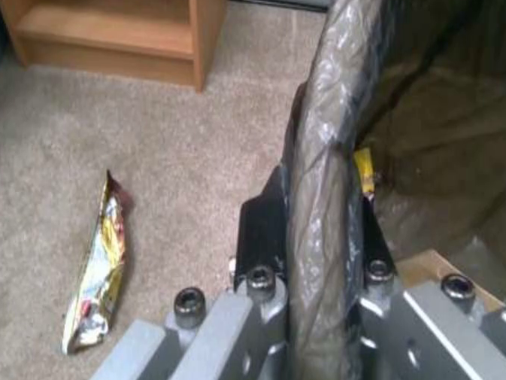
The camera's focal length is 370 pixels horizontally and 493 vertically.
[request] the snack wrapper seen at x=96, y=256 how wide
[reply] Approximately 0.060m.
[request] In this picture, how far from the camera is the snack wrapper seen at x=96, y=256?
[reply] I'd estimate 0.550m.
